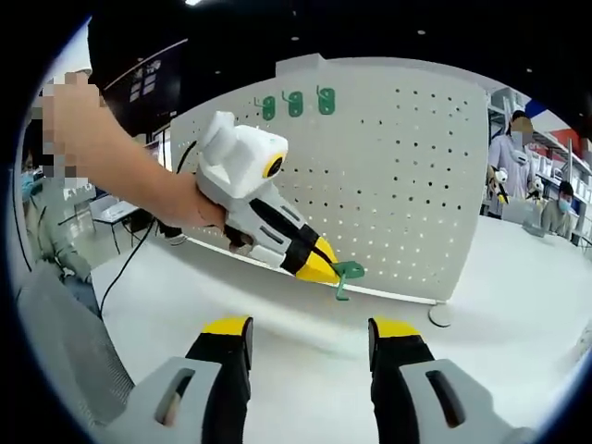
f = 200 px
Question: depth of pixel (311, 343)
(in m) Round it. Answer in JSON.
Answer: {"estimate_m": 0.23}

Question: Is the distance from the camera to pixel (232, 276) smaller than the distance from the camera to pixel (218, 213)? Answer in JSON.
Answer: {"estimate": false}

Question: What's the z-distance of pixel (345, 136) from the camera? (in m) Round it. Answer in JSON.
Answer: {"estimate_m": 0.26}

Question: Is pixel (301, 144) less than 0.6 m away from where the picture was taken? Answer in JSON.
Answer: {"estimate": true}

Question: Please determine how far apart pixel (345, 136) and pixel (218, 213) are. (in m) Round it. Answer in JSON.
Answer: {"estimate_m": 0.20}

